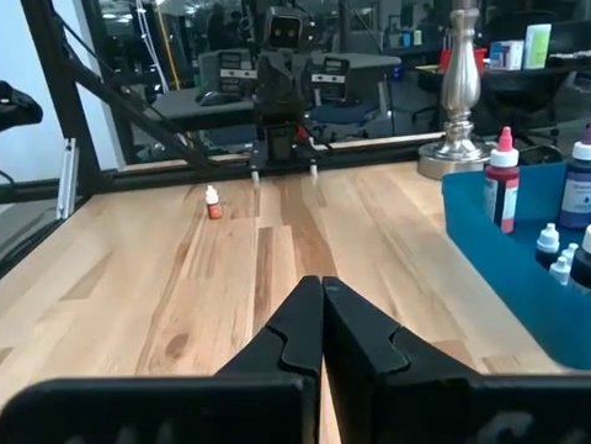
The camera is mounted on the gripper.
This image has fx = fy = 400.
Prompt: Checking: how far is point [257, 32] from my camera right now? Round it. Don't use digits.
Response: Fifty-seven centimetres

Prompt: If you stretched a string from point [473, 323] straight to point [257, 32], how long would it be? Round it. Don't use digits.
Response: Forty-eight centimetres

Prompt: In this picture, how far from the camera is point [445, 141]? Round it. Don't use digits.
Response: Sixty-seven centimetres

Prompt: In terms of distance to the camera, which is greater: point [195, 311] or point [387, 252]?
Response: Point [387, 252]

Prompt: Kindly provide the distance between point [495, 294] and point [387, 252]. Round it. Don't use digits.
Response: Twelve centimetres

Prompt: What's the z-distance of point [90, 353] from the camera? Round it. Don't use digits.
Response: Thirty-five centimetres

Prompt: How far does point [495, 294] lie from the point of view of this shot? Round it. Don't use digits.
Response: Thirty-seven centimetres

